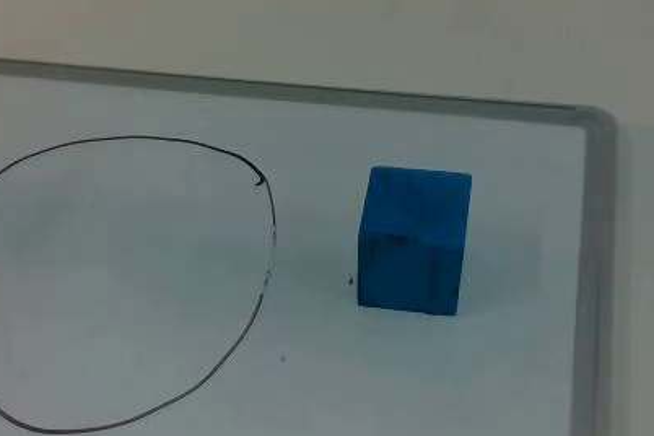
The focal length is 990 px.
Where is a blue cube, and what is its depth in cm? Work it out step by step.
Location: (414, 239)
Opposite edges: (403, 311), (419, 169)
Size in the image = √((419 − 403)² + (311 − 169)²) = 143 px
Physical size ≈ 6.8 cm
Distance from the camera = focal length × physical size ÷ size in the image = 990 × 6.8 ÷ 143 = 47.1 cm
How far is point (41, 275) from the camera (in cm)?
51.2
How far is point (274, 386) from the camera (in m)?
0.456
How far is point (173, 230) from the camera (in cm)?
52.7
